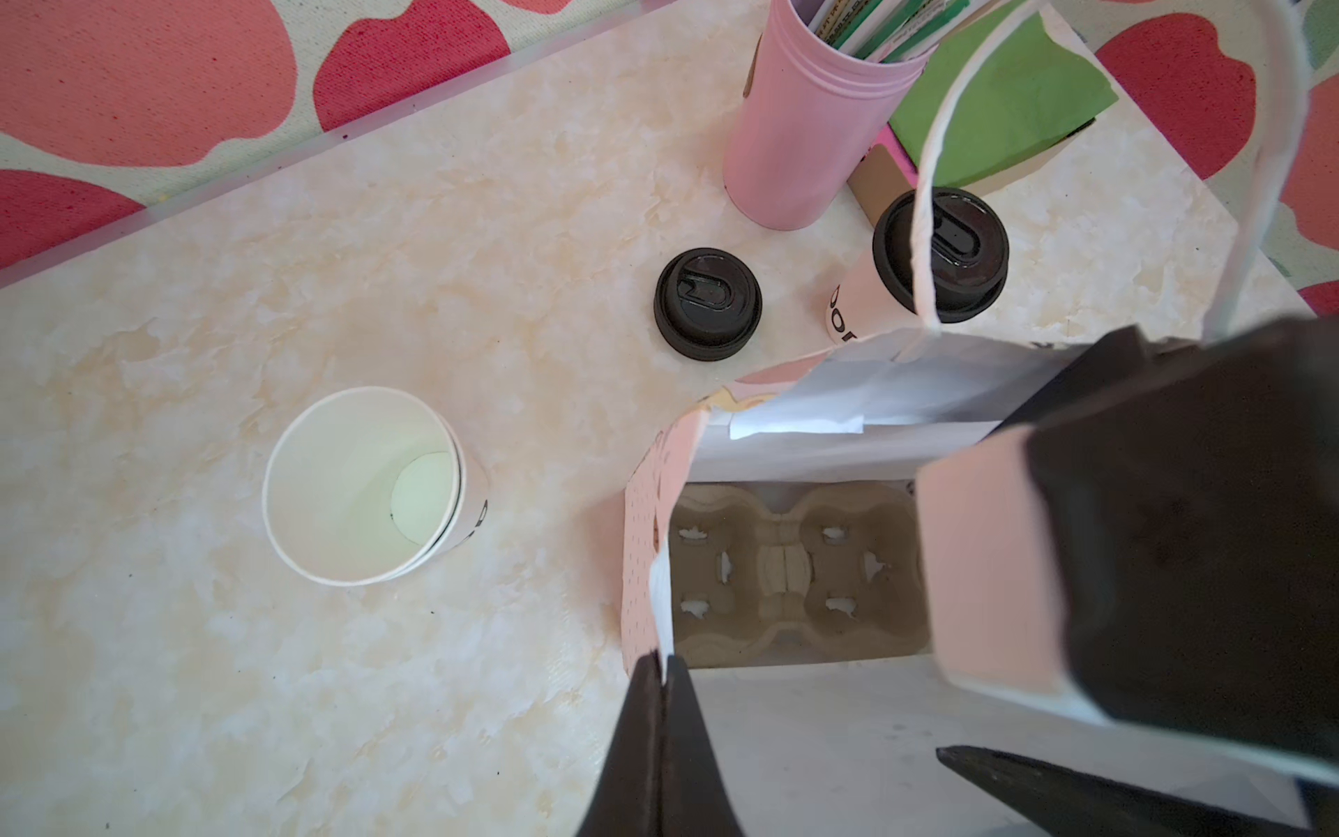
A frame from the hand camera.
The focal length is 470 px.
Question: The black lid seen at 708,294: how wide? Give it in cm.
Answer: Roughly 8.6 cm

Question: How long would a straight line from the black lid seen at 708,294 to the cup seen at 374,495 be? Give it in cm.
Answer: Roughly 27.2 cm

Question: Quick one: depth of the black lid seen at 708,294? Give it in cm.
Answer: Roughly 37.7 cm

